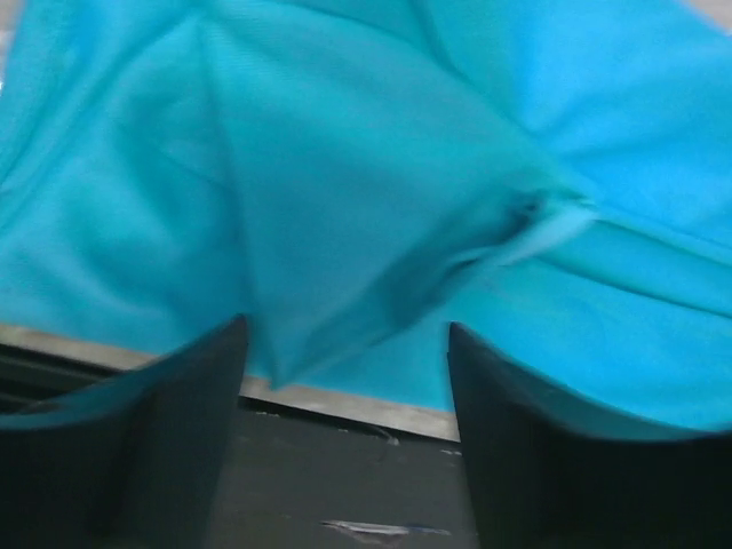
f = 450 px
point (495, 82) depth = 18 cm
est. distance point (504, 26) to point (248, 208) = 12 cm
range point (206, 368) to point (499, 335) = 17 cm
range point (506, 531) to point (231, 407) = 8 cm
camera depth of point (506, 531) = 8 cm
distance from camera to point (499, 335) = 24 cm
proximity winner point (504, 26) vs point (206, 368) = point (206, 368)
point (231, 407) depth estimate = 13 cm
